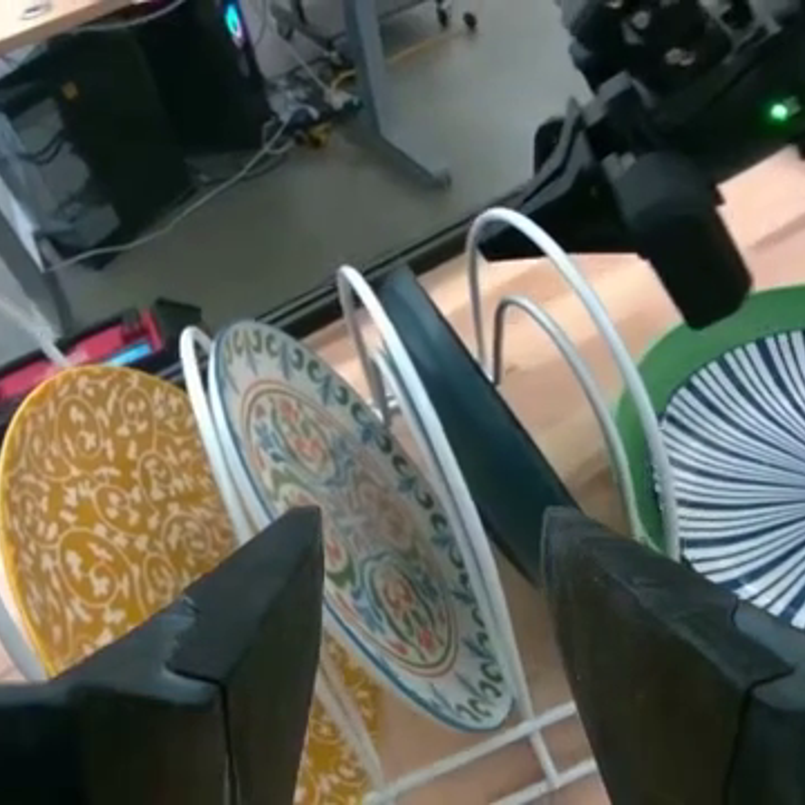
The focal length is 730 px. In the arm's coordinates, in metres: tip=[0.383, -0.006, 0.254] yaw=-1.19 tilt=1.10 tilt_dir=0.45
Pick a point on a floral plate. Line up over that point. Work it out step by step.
Floral plate: pixel (325, 459)
Spot straight below the gripper: below the picture
Offset right in the picture ≈ -0.045 m
Offset up in the picture ≈ 0.118 m
Picture right, in the arm's axes = (cos(yaw), sin(yaw)) = (cos(-1.19), sin(-1.19)) = (0.372, -0.928)
Picture up, in the arm's axes = (-sin(yaw), cos(yaw)) = (0.928, 0.372)
Move = offset right × picture right + offset up × picture up = -0.045 × (0.372, -0.928) + 0.118 × (0.928, 0.372) = (0.093, 0.086) m
Target = tip + move = (0.383, -0.006) + (0.093, 0.086) = (0.476, 0.080) m
Length of the move = √(0.093² + 0.086²) = 0.127 m
Lined up to begin with (within 0.02 m)? 0.127 ≥ 0.02, so no
